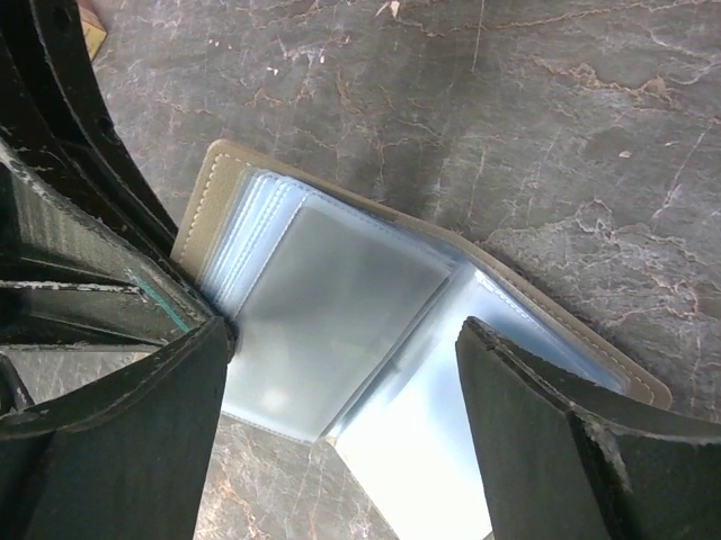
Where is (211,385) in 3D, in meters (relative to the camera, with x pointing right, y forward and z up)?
(-0.040, 0.128, -0.031)

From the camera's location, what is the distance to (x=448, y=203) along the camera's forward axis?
0.626 feet

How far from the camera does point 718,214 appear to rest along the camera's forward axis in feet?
0.469

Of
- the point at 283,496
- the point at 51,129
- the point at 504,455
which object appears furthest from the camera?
the point at 283,496

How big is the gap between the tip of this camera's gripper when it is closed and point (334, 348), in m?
0.017

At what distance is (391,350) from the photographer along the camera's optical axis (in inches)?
6.64

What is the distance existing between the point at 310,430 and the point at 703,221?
0.147m

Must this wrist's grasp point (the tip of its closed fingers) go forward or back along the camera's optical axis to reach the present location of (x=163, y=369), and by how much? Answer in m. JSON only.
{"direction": "back", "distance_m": 0.051}

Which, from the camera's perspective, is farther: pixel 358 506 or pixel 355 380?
pixel 358 506

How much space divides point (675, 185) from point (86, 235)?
0.583ft

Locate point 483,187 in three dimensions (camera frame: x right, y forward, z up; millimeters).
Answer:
(46, 184, 31)

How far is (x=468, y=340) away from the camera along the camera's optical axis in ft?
0.444

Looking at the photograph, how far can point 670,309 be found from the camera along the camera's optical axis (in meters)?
0.146

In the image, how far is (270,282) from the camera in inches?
5.85

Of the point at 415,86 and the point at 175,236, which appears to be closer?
the point at 175,236

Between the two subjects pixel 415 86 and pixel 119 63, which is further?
pixel 119 63

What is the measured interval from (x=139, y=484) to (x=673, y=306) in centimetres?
14.8

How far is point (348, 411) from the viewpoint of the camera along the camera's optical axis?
18.9 cm

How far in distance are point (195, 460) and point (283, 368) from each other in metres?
0.055

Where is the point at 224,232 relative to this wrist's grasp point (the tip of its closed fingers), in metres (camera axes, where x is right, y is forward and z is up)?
(-0.034, -0.008, 0.028)

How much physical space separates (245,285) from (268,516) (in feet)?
0.423

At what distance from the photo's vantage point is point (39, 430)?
0.064 meters

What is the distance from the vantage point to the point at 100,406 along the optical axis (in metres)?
0.080

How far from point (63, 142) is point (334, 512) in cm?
16.9

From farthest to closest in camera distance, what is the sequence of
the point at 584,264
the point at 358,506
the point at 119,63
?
the point at 119,63
the point at 358,506
the point at 584,264

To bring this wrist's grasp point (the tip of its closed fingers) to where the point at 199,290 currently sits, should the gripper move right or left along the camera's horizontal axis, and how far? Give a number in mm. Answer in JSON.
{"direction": "left", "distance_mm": 45}

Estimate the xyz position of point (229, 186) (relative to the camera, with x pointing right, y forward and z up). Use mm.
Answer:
(-37, 137, 24)
